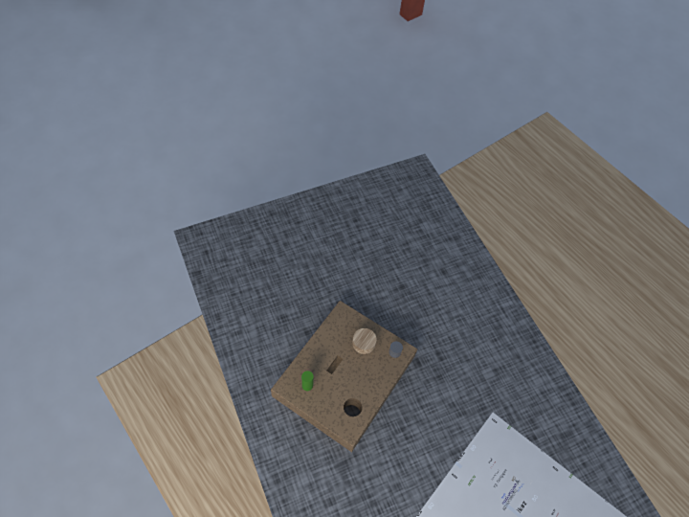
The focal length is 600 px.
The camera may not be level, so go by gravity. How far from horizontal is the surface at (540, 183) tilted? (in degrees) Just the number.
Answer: 0
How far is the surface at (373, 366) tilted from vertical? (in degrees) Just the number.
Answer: 90
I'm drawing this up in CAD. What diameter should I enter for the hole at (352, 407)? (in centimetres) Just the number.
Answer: 2.0
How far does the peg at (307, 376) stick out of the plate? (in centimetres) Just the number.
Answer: 2.7
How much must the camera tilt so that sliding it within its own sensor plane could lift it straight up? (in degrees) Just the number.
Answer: 58
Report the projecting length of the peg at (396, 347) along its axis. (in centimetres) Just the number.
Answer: 1.4
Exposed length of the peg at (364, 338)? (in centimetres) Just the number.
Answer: 1.2
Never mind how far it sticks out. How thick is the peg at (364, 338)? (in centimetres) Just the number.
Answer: 2.6
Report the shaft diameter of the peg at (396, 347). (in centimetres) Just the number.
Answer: 1.4
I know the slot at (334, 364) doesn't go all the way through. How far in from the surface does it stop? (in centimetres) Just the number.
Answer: 0.7
